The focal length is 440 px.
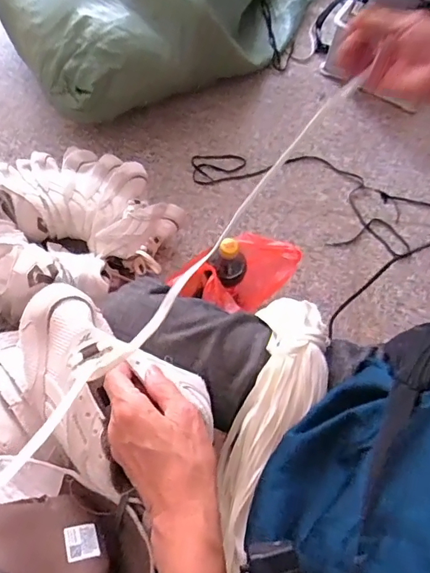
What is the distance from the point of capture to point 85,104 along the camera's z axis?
90.8cm

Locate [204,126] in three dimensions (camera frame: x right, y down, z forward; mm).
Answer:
(-30, -403, 1084)

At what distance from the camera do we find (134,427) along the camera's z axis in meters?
0.32

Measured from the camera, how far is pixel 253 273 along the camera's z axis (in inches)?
33.97

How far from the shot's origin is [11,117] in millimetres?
1074

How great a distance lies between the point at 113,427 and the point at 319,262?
75.3cm

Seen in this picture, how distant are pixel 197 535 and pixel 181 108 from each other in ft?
3.27

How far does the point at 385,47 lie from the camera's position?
1.467 feet

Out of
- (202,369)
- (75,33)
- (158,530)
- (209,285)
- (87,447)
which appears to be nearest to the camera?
(158,530)

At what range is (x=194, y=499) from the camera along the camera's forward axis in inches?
11.68

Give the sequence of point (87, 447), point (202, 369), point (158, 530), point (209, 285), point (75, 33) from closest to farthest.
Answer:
point (158, 530), point (87, 447), point (202, 369), point (209, 285), point (75, 33)

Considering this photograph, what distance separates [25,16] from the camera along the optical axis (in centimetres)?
92.6

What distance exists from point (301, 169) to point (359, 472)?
84.4 centimetres

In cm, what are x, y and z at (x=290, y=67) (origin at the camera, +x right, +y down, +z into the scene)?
(20.2, -60.5, 120.5)

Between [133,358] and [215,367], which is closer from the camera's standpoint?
[133,358]

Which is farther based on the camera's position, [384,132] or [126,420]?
[384,132]

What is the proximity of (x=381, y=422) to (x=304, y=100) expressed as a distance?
992 millimetres

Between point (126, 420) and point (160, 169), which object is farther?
point (160, 169)

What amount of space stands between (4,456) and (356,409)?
0.31 m

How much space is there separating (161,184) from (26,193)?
12.79 inches

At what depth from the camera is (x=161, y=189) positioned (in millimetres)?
1037

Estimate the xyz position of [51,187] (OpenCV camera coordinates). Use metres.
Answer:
(-0.341, -0.207, 0.864)

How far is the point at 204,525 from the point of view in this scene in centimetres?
28.7
